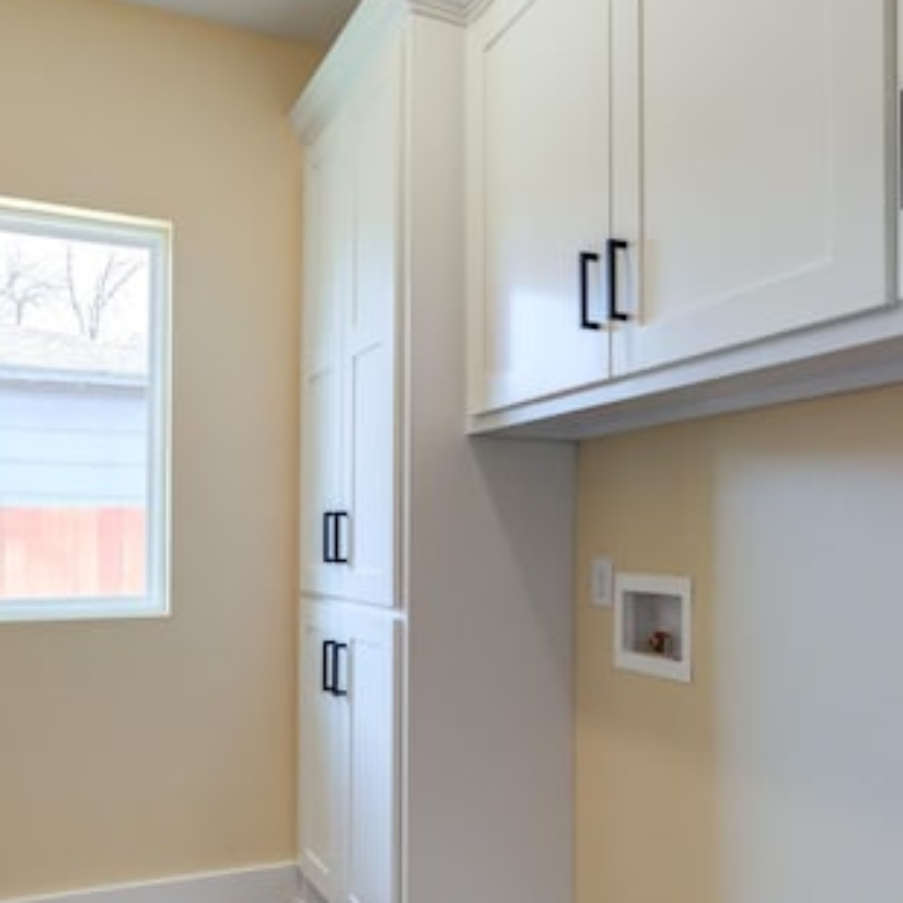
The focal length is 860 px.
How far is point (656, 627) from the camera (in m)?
2.04
